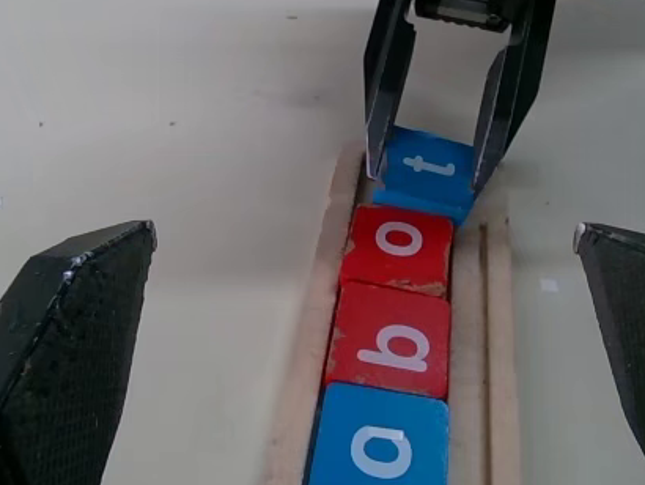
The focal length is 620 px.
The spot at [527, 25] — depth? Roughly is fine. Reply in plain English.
Approximately 192mm.
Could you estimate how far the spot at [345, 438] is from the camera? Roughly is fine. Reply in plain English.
147mm from the camera.
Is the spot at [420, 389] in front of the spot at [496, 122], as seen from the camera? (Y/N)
Y
